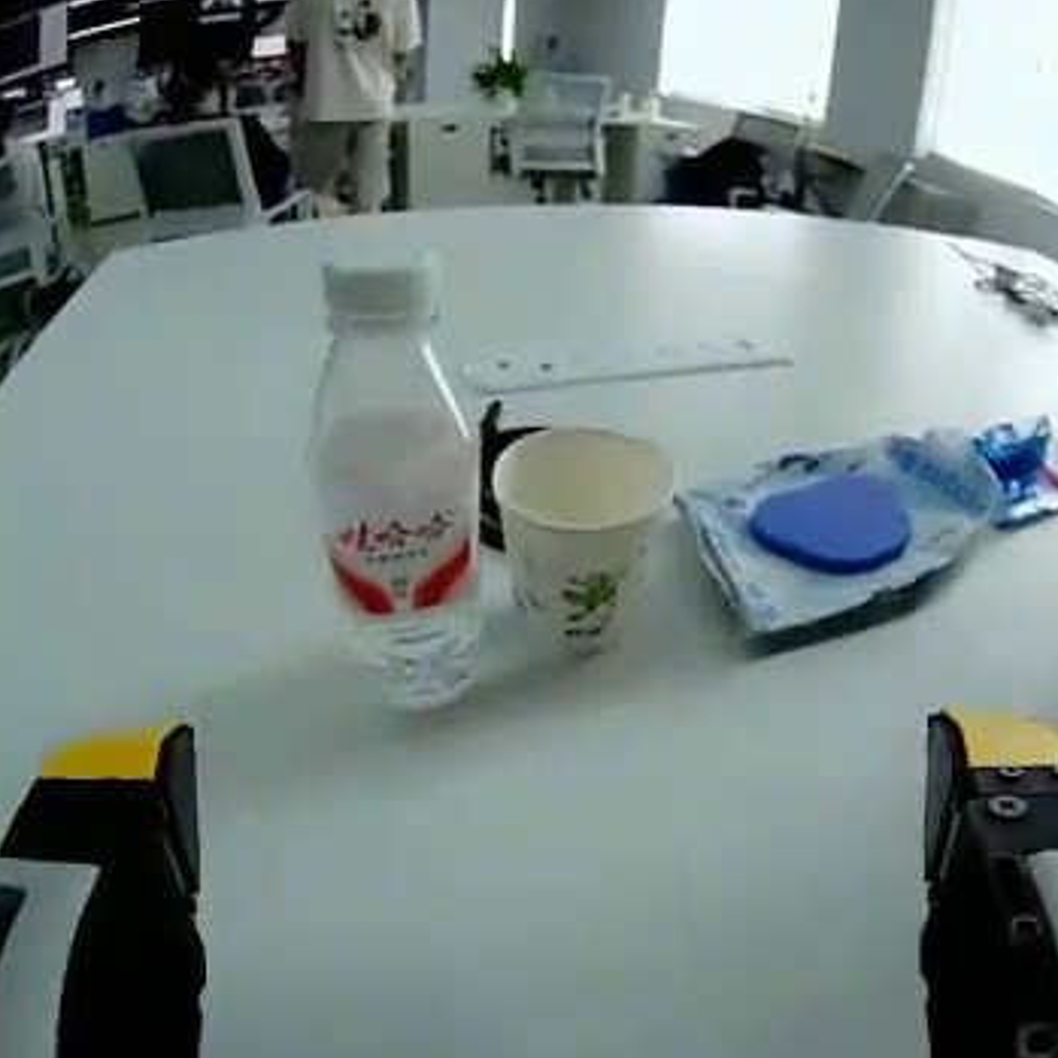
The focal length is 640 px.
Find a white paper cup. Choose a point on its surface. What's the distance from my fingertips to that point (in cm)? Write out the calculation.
Where the fingertips would meet: pixel (529, 703), depth ≈ 12.4 cm
White paper cup: pixel (583, 495), depth ≈ 26.3 cm
Ahead = object depth - fingertip depth = 26.3 - 12.4 = 13.9 cm
Right of the fingertips ≈ 1.9 cm
Down from the fingertips ≈ -3.4 cm
Distance = √(ahead² + right² + down²) = √(13.9² + 1.9² + (-3.4)²) = 14.4 cm
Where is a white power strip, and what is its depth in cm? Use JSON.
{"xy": [501, 374], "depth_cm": 48.8}
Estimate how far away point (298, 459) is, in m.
0.381
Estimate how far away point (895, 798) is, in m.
0.207
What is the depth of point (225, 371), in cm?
47.5
